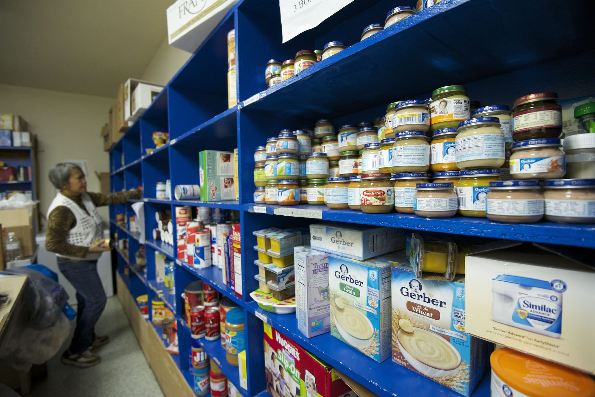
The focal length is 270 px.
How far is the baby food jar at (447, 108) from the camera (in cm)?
64.4
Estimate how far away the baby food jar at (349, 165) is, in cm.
91.3
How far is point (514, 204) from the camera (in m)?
0.475
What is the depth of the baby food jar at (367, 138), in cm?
89.5
